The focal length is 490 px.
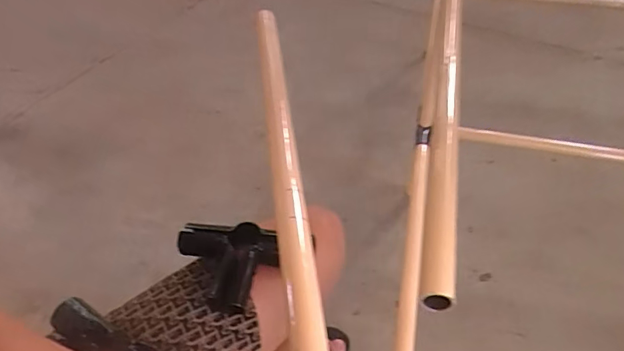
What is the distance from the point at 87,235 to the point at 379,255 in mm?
706

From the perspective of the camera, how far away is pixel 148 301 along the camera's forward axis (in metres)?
0.459

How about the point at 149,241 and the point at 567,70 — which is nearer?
the point at 149,241

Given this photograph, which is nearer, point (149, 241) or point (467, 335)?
point (467, 335)

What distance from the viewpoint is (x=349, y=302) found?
0.986 metres

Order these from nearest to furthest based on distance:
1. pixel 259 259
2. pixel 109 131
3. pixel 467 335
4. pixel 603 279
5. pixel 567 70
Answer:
pixel 259 259 → pixel 467 335 → pixel 603 279 → pixel 567 70 → pixel 109 131

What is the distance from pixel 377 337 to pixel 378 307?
0.189ft

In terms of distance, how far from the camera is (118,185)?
1466 mm

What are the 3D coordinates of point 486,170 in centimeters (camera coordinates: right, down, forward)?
(43.7, -1.3, 121.7)

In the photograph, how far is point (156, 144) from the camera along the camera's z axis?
5.069ft

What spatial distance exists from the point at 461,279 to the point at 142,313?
0.721 metres

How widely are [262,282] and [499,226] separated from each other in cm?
81.4

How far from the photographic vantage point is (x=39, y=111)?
1553mm

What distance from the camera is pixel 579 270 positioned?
40.97 inches

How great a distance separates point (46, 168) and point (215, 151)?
1.590 feet

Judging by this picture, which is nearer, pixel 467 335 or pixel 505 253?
pixel 467 335

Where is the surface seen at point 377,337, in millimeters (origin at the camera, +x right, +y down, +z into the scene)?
(127, 313, 939)

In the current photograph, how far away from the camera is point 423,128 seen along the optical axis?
1088mm

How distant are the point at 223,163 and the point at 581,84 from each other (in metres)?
1.063

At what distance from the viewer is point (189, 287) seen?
18.26 inches

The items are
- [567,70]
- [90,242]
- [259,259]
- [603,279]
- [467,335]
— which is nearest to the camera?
[259,259]

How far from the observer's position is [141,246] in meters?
1.168

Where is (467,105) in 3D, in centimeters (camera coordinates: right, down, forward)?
(40.6, -18.2, 126.7)
